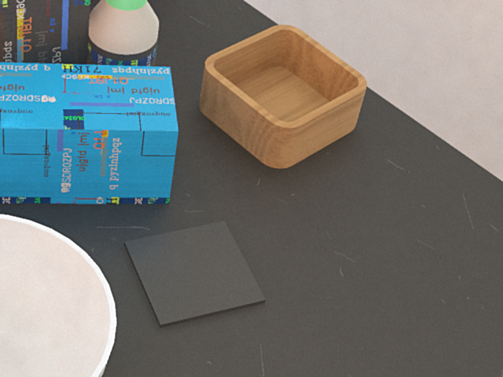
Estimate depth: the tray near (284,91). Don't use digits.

eighty-eight centimetres

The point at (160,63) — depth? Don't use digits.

eighty-nine centimetres

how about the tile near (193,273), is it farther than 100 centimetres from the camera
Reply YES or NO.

NO

